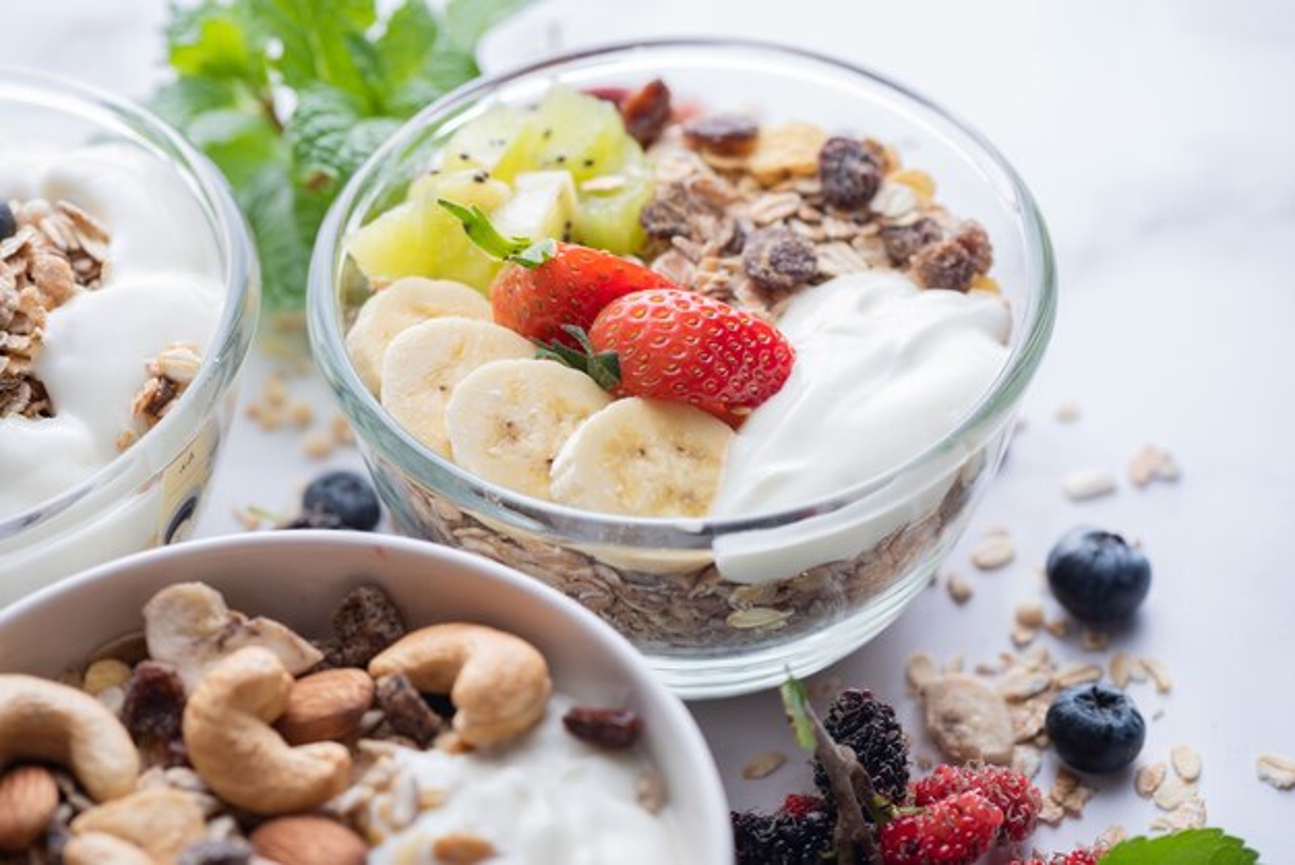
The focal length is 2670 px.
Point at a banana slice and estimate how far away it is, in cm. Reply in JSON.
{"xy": [644, 460], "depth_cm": 44.3}
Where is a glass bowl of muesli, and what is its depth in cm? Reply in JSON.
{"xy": [689, 338], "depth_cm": 44.3}
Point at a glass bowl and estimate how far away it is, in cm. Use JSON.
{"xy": [687, 561], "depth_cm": 43.4}
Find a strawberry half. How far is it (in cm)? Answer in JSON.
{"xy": [551, 280], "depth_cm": 45.8}
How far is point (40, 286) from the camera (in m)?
0.464
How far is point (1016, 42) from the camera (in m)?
0.609
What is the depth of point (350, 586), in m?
0.417
